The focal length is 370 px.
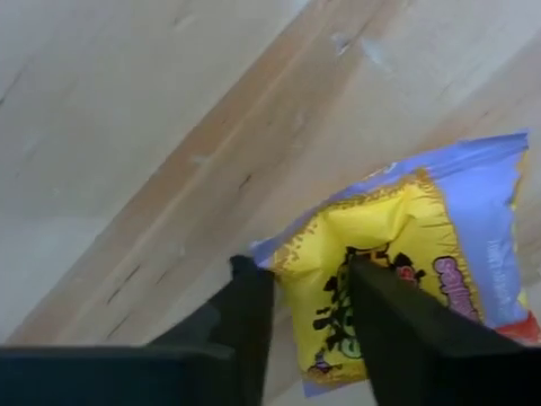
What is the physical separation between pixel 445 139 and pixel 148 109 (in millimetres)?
77

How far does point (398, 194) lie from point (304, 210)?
0.086 feet

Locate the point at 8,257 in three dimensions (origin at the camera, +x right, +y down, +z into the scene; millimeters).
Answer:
(-69, 14, 97)

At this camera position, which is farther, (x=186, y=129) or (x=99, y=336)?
(x=99, y=336)

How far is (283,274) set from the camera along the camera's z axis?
3.69 inches

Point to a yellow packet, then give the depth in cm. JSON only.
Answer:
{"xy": [417, 240], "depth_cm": 8.8}

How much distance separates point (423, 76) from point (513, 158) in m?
0.030

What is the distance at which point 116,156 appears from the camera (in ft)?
0.289

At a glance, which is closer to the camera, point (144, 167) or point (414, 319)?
point (414, 319)

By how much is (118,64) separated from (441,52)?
75 millimetres

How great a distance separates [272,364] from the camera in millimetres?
134

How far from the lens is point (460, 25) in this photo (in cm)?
8.5

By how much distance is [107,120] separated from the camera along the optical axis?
0.275ft

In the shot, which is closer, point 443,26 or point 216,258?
point 443,26

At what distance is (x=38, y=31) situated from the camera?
0.242 ft

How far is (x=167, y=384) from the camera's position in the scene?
3.6 cm

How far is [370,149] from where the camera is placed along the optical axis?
9.7 centimetres

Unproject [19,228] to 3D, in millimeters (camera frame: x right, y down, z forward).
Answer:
(-64, 6, 93)
